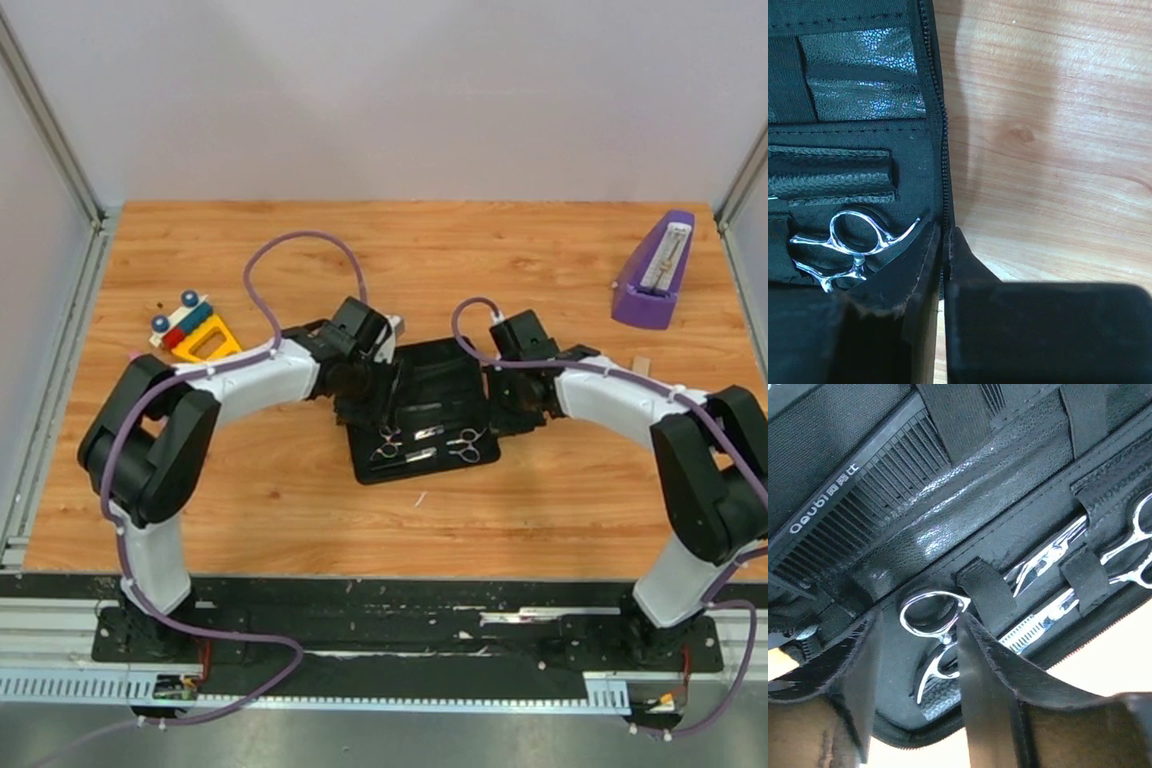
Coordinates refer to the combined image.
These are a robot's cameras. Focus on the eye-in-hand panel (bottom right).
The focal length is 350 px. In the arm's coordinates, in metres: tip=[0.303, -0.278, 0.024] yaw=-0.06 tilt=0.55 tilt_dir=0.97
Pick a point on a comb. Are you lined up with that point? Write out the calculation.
Comb: pixel (848, 497)
Where the gripper would land: (916, 613)
Error right in the image ≈ -0.026 m
Error up in the image ≈ 0.054 m
Image right, in the arm's axes = (cos(yaw), sin(yaw)) = (cos(-0.06), sin(-0.06)) = (0.998, -0.060)
Image up, in the arm's axes = (-sin(yaw), cos(yaw)) = (0.060, 0.998)
Move = error right * image right + error up * image up = -0.026 * (0.998, -0.060) + 0.054 * (0.060, 0.998) = (-0.023, 0.055) m
Target = tip + move = (0.303, -0.278) + (-0.023, 0.055) = (0.280, -0.223) m
Length of the move = sqrt((-0.023)^2 + 0.055^2) = 0.060 m
Lined up (within 0.02 m)? 0.060 >= 0.02, so no
